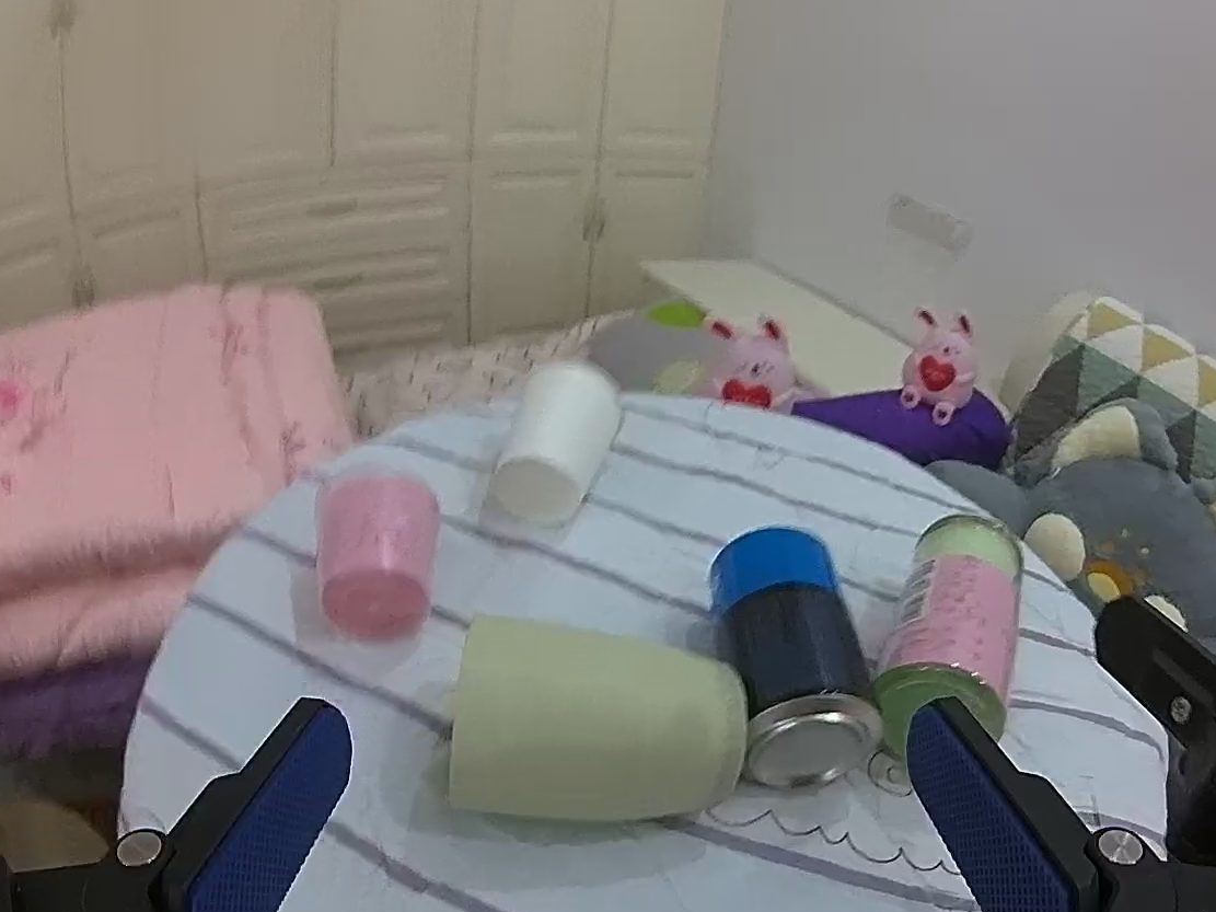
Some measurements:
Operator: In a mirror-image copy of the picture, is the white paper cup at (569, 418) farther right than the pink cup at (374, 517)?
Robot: No.
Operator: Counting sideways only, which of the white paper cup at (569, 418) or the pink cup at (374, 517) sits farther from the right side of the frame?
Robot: The pink cup.
